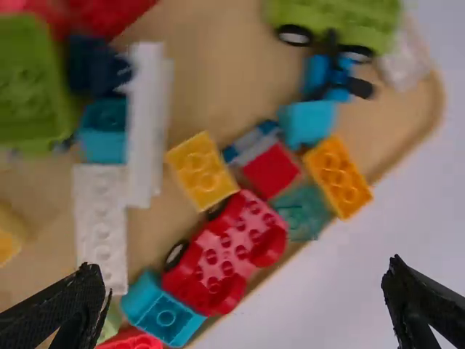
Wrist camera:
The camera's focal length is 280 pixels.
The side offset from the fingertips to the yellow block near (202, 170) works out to 26mm left.
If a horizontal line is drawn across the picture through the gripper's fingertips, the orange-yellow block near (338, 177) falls above it.
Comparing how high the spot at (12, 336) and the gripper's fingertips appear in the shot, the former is lower.
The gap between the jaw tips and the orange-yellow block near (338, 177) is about 151mm.
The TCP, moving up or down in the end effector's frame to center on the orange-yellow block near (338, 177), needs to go 24mm down.
